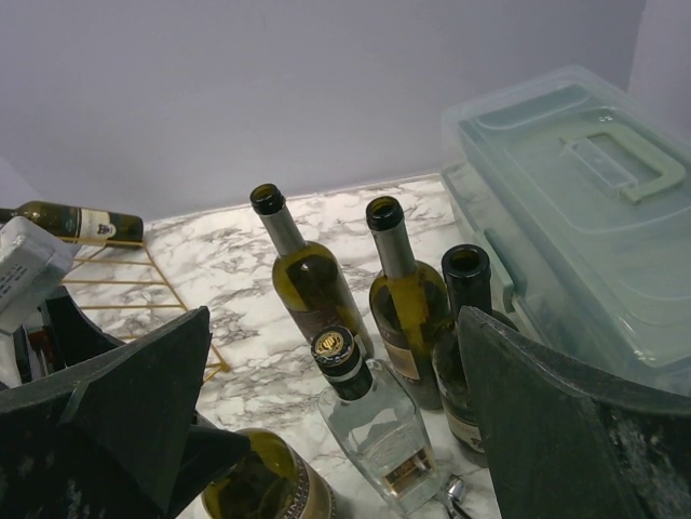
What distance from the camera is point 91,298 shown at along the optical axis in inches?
33.14

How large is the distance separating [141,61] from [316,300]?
0.570 meters

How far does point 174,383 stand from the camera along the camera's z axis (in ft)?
0.390

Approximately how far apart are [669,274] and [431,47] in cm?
50.0

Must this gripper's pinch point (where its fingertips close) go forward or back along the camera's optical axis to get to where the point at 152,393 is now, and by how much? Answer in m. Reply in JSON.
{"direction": "back", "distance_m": 0.042}

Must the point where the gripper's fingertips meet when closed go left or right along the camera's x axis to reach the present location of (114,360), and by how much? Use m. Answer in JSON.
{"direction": "left", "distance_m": 0.049}

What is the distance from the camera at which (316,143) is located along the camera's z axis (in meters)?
0.801

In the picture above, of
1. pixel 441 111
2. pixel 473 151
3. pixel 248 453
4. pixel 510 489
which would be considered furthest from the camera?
pixel 441 111

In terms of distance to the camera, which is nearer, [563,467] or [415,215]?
[563,467]

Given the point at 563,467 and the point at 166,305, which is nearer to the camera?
the point at 563,467

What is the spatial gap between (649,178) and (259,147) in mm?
645

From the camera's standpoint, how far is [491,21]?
24.32 inches

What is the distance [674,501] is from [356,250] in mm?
675

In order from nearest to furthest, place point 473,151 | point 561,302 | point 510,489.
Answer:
1. point 510,489
2. point 561,302
3. point 473,151

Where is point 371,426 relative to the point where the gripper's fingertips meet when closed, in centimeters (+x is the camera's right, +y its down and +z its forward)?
(2.2, 9.8, 15.5)

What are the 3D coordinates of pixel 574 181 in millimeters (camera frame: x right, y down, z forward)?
(215, -77, 398)

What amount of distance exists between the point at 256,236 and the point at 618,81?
2.209ft

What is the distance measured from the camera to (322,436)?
52.1 cm

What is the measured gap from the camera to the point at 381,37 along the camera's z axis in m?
0.651

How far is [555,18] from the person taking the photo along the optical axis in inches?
23.92

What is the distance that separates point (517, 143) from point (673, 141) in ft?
0.453

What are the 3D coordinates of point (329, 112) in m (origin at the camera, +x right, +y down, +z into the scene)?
(-0.034, -0.266, 0.753)

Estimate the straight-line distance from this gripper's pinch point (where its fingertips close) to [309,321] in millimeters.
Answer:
318

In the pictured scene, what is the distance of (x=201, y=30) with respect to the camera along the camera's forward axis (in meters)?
0.670

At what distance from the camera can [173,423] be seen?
0.118 m

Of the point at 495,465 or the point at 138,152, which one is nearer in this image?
the point at 495,465

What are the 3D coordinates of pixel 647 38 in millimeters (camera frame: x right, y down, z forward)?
(425, -319, 595)
